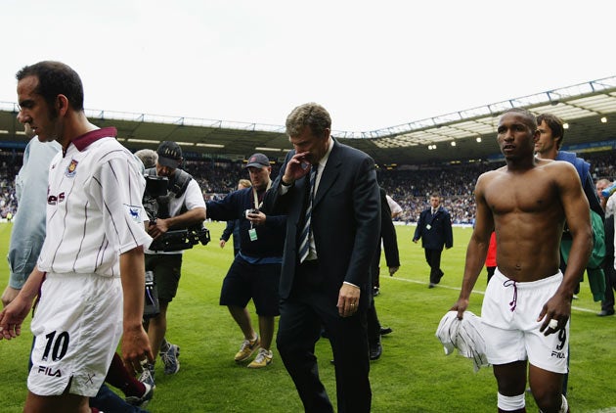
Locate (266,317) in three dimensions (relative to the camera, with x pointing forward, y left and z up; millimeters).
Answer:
(5391, 449, -1198)

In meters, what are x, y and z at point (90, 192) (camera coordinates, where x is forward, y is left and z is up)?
(2.22, 0.97, 0.06)

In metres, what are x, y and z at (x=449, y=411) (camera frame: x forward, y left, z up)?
(4.07, -1.15, -1.67)

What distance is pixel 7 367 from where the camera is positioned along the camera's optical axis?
5.28 m

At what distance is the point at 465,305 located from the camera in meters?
3.23

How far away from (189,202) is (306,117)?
1927 mm

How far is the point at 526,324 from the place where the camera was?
293 cm

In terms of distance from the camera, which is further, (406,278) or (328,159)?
(406,278)

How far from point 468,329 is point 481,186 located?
0.98 meters

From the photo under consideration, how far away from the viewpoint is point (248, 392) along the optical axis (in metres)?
4.53

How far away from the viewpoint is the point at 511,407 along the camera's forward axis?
3.01 metres

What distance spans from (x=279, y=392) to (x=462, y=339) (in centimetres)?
206

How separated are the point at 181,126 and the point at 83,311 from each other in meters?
46.3

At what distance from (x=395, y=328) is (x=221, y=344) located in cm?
248

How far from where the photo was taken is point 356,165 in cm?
325

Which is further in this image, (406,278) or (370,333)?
(406,278)

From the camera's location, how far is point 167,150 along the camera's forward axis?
4562mm

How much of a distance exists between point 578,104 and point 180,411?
36.1 meters

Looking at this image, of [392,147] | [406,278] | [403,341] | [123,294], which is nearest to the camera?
[123,294]

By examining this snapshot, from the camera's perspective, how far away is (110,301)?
2.29 metres

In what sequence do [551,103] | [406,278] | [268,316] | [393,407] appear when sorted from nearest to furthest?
[393,407] < [268,316] < [406,278] < [551,103]

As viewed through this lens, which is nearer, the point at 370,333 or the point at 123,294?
the point at 123,294

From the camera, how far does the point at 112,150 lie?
2246 millimetres
